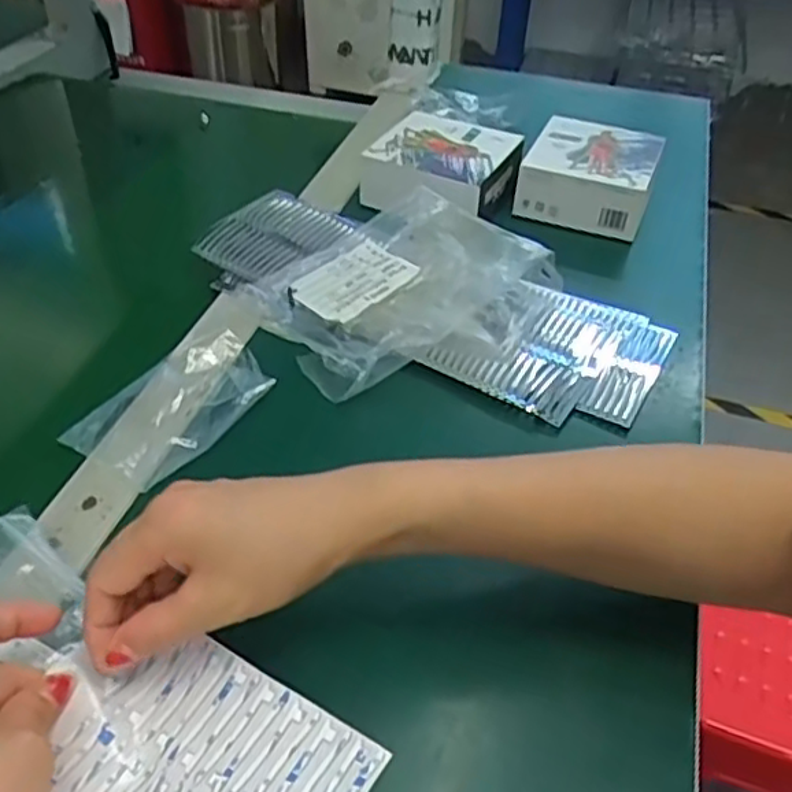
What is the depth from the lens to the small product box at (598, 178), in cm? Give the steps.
Opposite edges: (521, 161), (650, 190)
Real span across the view ≈ 11.2 cm
Apparent span = sqrt((650 - 521)^2 + (190 - 161)^2) = 132 px
Focal length ≈ 780 px
Depth = focal length * real span / apparent span = 780 * 11.2 / 132 = 66.2 cm
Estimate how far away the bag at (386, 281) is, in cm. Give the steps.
Opposite edges: (303, 373), (532, 241)
Real span across the view ≈ 18.2 cm
Apparent span = sqrt((532 - 303)^2 + (373 - 241)^2) = 264 px
Depth = focal length * real span / apparent span = 780 * 18.2 / 264 = 53.8 cm
